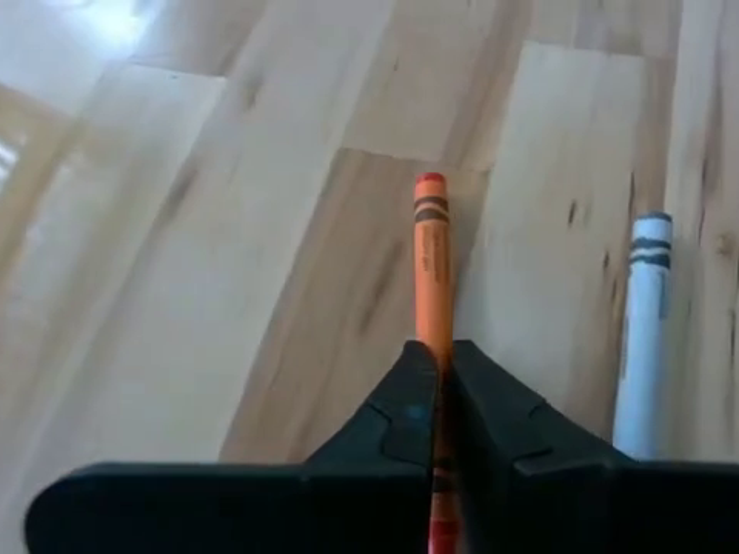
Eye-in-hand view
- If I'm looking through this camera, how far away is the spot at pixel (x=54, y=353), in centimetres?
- 13.1 centimetres
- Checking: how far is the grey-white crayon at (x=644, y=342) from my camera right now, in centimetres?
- 10.4 centimetres
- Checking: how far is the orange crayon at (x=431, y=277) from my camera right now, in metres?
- 0.114 metres
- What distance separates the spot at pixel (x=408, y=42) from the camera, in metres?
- 0.156 metres
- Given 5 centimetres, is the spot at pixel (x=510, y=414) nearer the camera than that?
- no
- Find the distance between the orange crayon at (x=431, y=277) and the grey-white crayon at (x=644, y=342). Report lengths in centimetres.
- 4.8 centimetres
